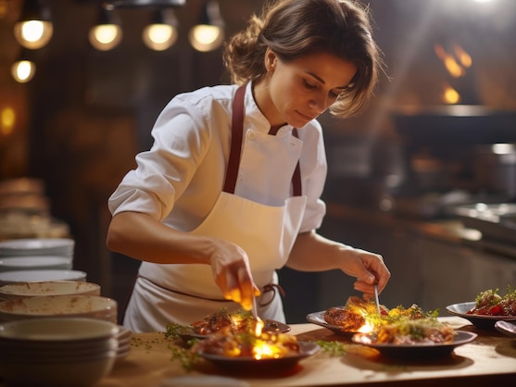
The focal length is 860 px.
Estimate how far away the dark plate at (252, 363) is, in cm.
201.4
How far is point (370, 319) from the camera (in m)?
2.533
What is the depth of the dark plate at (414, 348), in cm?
215.8
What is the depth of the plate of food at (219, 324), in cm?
231.6
